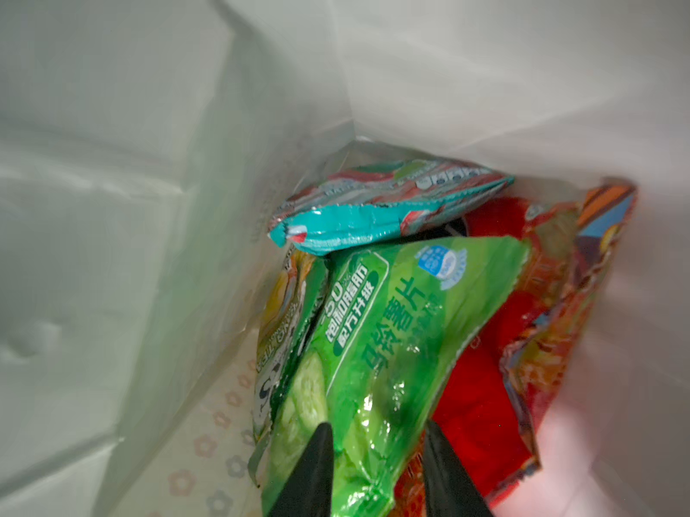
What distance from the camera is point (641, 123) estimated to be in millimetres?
58

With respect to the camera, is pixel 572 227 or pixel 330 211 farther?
pixel 330 211

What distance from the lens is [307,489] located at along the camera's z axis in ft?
0.204

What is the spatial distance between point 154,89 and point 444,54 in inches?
2.56

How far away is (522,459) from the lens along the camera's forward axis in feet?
0.296

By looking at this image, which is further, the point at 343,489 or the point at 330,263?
the point at 330,263

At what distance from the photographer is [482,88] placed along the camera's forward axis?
0.075 meters

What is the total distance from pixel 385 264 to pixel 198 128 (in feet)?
0.235

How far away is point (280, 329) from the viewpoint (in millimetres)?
211

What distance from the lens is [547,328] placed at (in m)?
0.089

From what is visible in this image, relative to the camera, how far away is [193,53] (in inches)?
2.74

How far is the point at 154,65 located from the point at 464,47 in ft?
0.216

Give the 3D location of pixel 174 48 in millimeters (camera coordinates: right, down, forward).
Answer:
(-35, -41, 67)

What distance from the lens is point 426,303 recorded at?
0.315 ft

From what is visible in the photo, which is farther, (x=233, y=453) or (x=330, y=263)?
(x=233, y=453)

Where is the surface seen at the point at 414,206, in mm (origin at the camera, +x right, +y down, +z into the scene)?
(35, -24, 141)

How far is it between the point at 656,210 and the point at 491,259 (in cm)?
4.3
